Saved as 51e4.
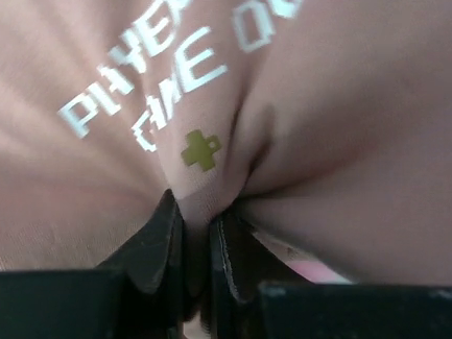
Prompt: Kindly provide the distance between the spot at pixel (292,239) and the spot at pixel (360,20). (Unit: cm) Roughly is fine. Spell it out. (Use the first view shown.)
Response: Six centimetres

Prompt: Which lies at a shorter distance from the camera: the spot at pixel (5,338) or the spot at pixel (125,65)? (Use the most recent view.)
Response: The spot at pixel (5,338)

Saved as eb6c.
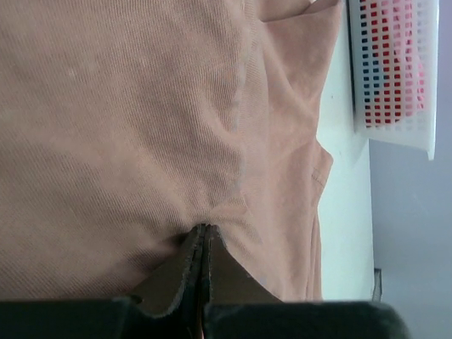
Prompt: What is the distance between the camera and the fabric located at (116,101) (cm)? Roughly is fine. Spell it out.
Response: Eleven centimetres

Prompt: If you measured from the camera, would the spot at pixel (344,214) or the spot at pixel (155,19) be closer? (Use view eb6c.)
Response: The spot at pixel (155,19)

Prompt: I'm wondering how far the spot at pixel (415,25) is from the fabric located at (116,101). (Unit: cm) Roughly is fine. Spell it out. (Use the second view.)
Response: Forty-four centimetres

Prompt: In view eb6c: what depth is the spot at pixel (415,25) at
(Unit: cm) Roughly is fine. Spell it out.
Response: Forty-two centimetres

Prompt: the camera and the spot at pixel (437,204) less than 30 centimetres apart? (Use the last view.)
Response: Nope

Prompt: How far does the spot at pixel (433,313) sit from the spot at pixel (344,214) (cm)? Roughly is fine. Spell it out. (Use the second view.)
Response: Sixty centimetres

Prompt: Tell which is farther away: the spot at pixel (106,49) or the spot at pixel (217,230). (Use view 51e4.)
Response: The spot at pixel (106,49)

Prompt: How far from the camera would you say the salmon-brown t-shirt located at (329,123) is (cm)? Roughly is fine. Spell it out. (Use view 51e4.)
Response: Twelve centimetres

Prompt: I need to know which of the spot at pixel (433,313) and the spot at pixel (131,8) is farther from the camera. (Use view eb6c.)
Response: The spot at pixel (433,313)

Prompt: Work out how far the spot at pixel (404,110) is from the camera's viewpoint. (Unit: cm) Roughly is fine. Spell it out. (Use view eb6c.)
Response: Forty-six centimetres

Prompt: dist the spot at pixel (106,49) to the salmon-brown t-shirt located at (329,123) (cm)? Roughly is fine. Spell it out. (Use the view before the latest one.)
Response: Seven centimetres

